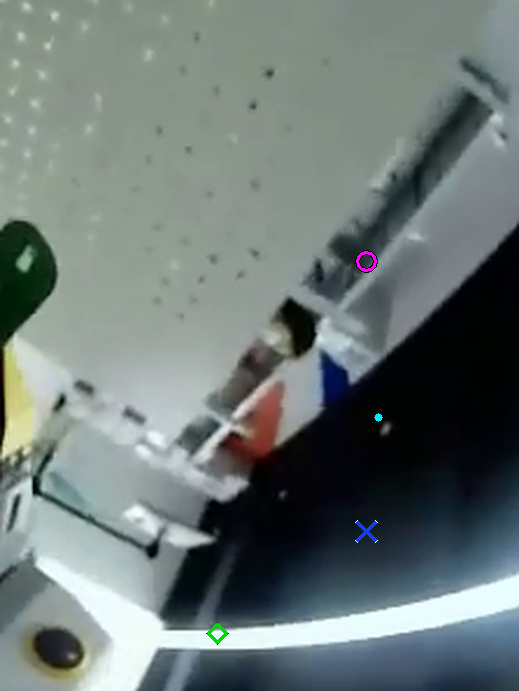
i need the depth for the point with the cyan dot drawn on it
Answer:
11.7 ft.
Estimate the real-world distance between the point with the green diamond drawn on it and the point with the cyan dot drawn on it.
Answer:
7.2 ft.
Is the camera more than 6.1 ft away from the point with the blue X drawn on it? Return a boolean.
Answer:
True
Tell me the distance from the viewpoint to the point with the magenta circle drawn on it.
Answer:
8.9 ft.
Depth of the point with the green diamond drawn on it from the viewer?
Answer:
11.8 ft.
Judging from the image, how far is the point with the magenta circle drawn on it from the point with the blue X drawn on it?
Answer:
5.8 ft.
